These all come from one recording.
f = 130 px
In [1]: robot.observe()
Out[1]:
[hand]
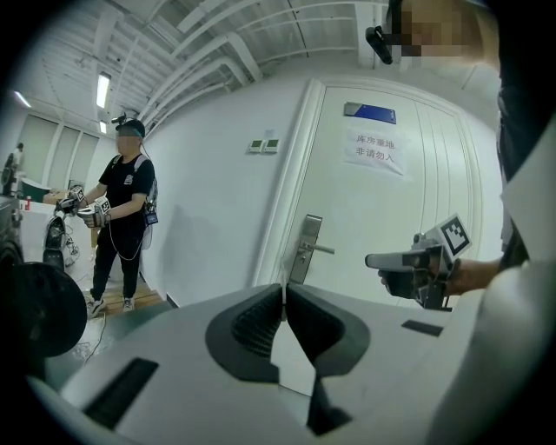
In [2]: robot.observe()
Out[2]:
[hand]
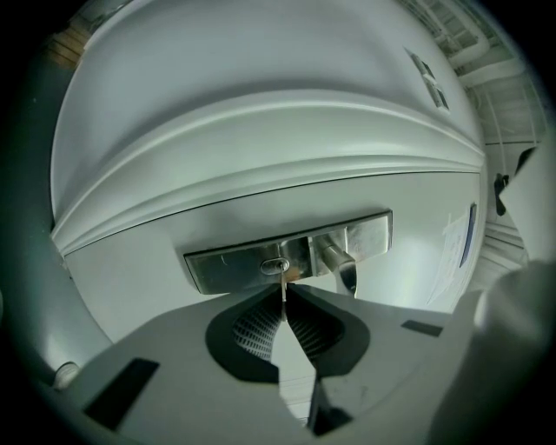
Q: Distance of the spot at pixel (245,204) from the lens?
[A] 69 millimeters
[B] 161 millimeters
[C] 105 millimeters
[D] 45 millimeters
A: B
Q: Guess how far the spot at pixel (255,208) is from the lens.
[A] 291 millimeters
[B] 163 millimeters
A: B
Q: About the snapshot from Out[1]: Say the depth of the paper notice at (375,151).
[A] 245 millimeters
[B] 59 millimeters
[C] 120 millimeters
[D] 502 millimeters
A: D
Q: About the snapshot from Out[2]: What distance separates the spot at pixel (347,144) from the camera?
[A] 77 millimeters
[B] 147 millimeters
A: B
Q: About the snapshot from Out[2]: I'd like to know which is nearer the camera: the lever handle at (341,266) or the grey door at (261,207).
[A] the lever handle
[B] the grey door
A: A
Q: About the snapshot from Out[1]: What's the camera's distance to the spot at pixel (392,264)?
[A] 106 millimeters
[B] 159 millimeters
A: B
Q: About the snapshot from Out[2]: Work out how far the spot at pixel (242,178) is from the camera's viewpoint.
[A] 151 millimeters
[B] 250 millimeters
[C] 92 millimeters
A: A
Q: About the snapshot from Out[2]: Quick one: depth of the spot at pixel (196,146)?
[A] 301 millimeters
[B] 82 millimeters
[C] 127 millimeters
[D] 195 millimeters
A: C
